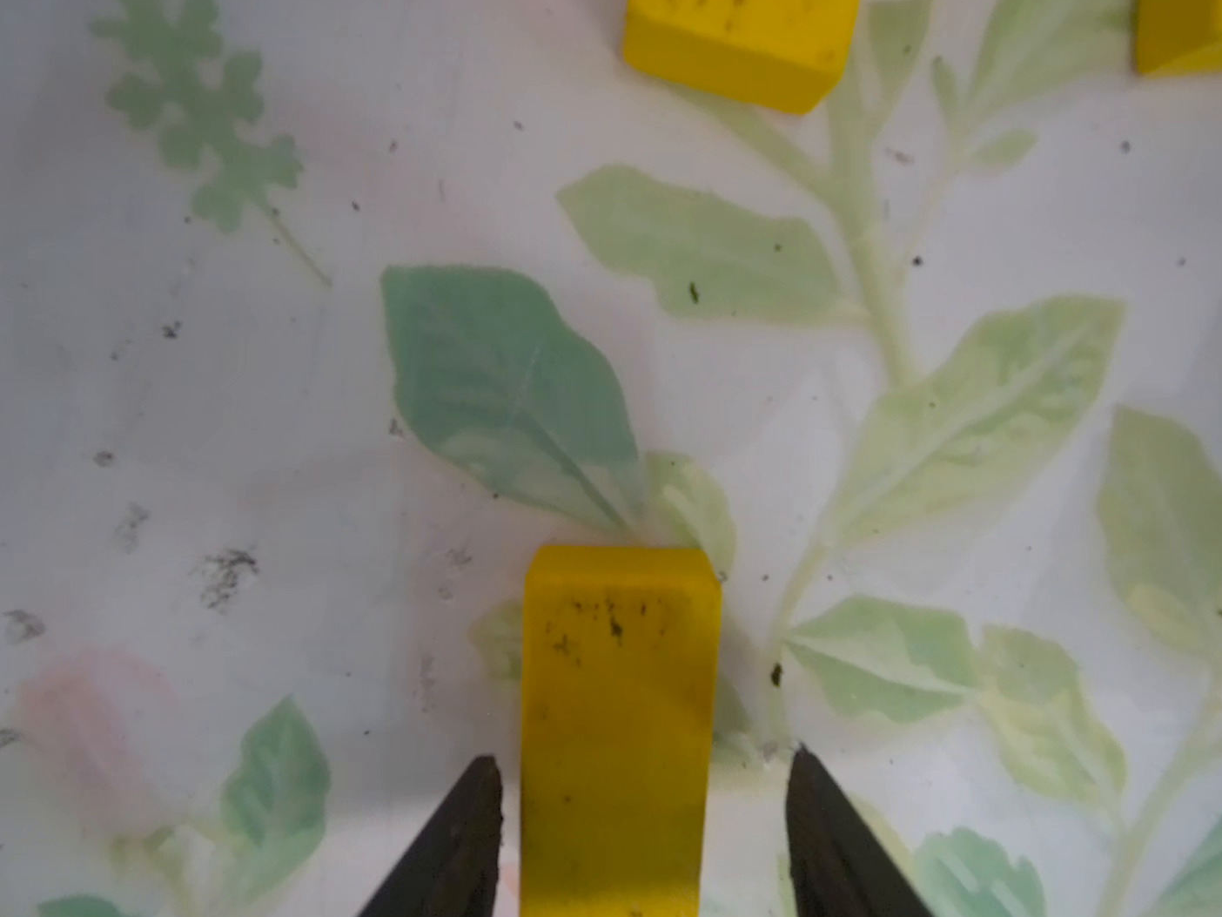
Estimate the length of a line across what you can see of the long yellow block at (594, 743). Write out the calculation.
Real span ≈ 2.7 cm
Edges: (522, 742), (710, 746)
Span in the image = √((710 - 522)² + (746 - 742)²) = 188 px
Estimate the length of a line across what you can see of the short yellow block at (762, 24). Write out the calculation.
Real span ≈ 2.9 cm
Edges: (629, 8), (851, 36)
Span in the image = √((851 - 629)² + (36 - 8)²) = 224 px
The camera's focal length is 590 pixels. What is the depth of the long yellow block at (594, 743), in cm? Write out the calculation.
Distance from the camera = focal length × real span / span in the image = 590 × 2.7 / 188 = 8.5 cm
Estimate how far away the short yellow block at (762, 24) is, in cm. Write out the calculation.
Distance from the camera = focal length × real span / span in the image = 590 × 2.9 / 224 = 7.6 cm
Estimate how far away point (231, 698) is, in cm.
10.0
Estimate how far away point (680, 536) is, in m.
0.099
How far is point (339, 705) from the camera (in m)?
0.101
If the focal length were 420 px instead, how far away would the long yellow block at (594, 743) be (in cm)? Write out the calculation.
Distance from the camera = focal length × real span / span in the image = 420 × 2.7 / 188 = 6.0 cm
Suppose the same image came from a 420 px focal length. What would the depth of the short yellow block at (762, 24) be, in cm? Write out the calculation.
Distance from the camera = focal length × real span / span in the image = 420 × 2.9 / 224 = 5.4 cm
